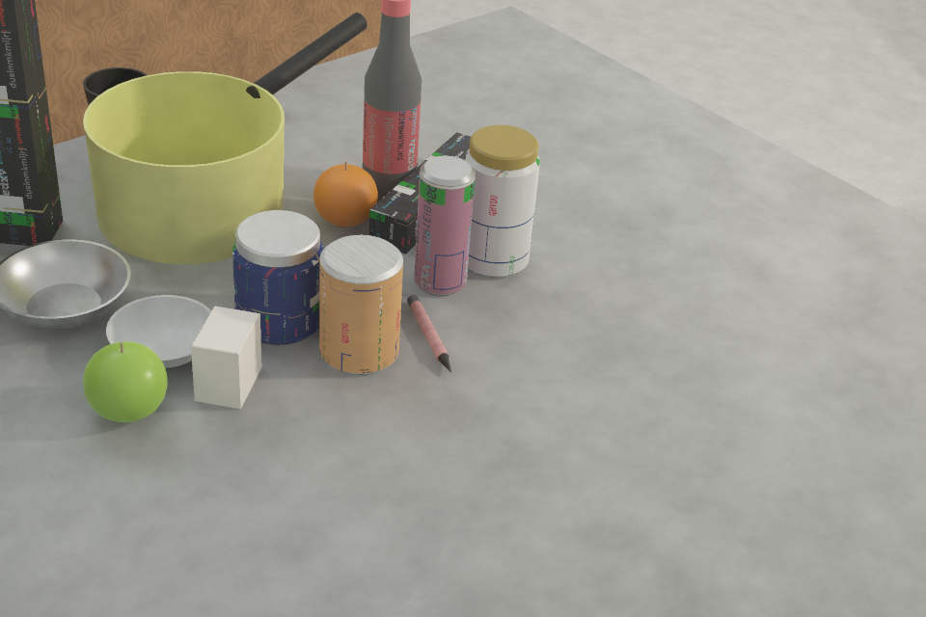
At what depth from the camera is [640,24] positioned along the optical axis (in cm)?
380.8

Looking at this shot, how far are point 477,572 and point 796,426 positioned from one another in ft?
1.142

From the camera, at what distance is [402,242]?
140.9 cm

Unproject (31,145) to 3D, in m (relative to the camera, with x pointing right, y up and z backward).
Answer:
(-0.414, 0.157, -1.313)

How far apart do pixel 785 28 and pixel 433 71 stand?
2350mm

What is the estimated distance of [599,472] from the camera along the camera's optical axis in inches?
45.98

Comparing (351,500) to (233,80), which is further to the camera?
(233,80)

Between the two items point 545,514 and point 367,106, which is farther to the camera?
point 367,106

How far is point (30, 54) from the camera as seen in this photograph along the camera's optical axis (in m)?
1.281

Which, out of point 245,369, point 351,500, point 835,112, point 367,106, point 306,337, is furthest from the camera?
point 835,112

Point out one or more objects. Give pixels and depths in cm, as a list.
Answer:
- bowl (160,326): 128.4 cm
- can (360,304): 120.0 cm

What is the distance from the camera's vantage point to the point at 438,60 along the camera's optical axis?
5.852ft

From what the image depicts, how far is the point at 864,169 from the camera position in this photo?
10.596 ft

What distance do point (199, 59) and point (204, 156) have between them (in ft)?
1.554

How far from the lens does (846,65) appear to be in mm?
3684

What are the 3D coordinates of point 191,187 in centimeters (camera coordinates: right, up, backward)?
(-26.2, 11.7, -132.2)

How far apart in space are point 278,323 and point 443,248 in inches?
7.05

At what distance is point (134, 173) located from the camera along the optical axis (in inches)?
51.83
